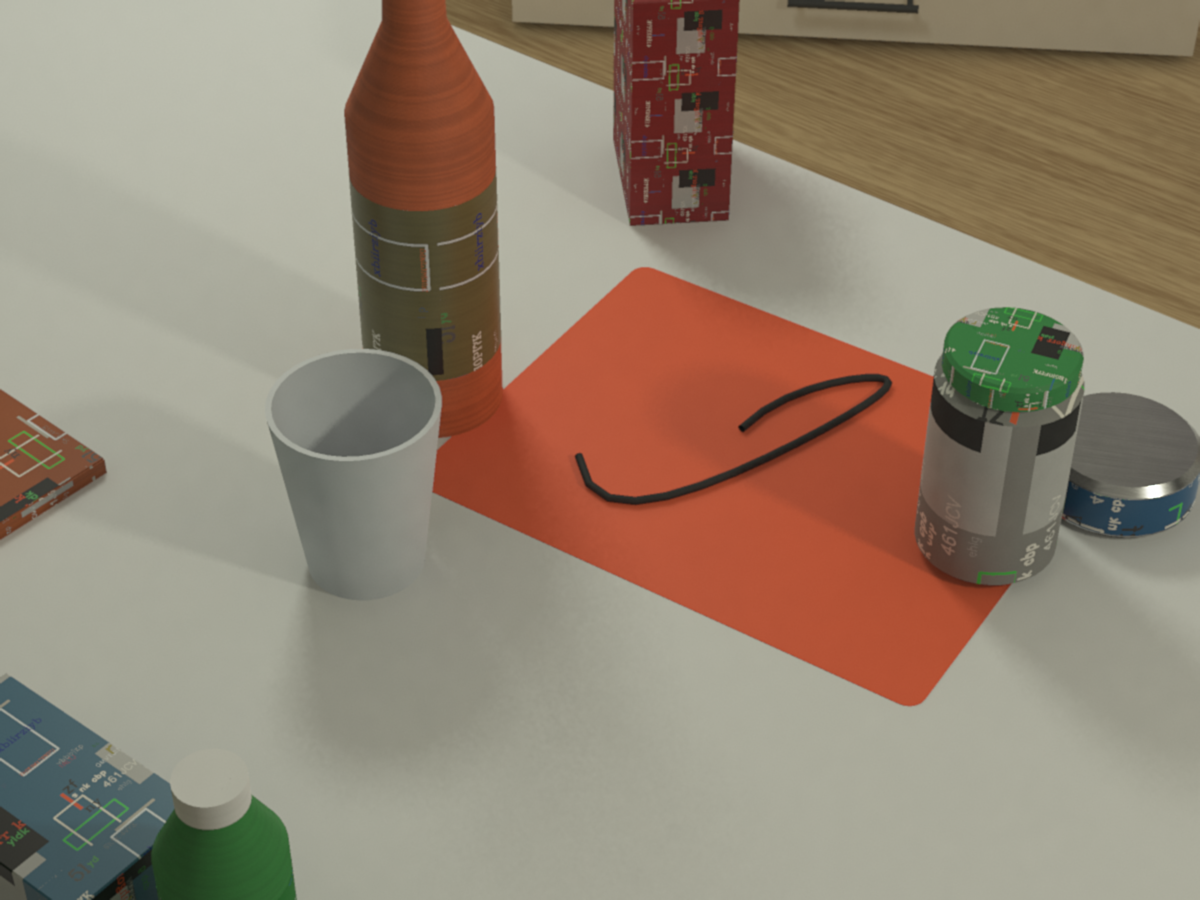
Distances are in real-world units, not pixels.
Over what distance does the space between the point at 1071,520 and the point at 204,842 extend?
0.518 metres

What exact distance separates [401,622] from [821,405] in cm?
28.0

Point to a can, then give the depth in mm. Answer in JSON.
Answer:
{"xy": [1131, 467], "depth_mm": 1196}

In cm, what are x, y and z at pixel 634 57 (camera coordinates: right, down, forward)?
(2.0, -22.7, 134.0)

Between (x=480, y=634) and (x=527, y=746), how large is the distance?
78 mm

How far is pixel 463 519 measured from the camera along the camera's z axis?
3.989ft

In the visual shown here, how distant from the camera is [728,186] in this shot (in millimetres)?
1406

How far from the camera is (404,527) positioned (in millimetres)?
1141

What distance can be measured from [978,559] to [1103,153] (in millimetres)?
1727

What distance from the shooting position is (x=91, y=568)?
3.893ft

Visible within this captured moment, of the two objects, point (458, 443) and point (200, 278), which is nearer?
point (458, 443)

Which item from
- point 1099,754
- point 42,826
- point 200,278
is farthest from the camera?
point 200,278

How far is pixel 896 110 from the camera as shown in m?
2.857

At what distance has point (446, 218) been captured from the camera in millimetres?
1173

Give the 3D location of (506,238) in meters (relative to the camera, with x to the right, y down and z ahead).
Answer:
(-0.057, -0.128, 1.408)

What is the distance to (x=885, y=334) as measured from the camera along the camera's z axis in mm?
1338

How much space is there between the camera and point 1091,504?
1.193 meters

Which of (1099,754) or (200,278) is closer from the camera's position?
(1099,754)
